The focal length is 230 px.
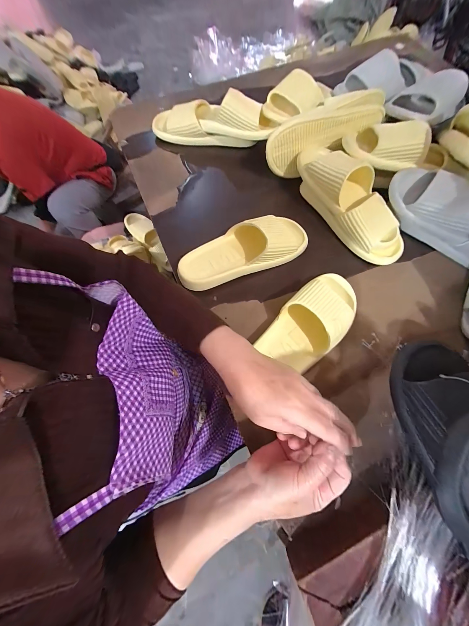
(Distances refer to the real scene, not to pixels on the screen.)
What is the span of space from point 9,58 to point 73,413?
2129 millimetres

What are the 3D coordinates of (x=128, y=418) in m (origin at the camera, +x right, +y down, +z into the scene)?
(-0.096, 0.095, 0.209)

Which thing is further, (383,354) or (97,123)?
(97,123)

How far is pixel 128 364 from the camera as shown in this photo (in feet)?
0.878

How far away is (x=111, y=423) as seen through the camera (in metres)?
0.216

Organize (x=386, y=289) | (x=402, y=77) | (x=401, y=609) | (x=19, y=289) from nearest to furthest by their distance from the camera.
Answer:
(x=19, y=289), (x=401, y=609), (x=386, y=289), (x=402, y=77)

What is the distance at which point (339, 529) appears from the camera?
0.284 metres

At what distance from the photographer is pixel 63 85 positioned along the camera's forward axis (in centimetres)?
143.2

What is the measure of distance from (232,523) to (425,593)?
0.632ft

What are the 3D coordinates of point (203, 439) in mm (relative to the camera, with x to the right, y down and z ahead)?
(-63, 258, 475)

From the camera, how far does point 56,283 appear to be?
217 mm

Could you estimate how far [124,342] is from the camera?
273 millimetres

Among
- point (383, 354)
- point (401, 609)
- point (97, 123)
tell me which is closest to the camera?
point (401, 609)

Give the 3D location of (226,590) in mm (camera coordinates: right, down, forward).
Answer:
(-32, 1025, 880)

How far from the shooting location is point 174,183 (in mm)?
511

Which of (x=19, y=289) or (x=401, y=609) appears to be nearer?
(x=19, y=289)

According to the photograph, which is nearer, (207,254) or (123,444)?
(123,444)

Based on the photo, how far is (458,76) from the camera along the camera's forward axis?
0.451m

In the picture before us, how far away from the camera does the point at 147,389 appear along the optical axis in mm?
252

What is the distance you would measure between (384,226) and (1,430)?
54.5 cm

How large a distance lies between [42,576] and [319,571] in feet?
0.852

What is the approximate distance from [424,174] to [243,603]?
1.436 metres

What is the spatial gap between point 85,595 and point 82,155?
1.404 metres
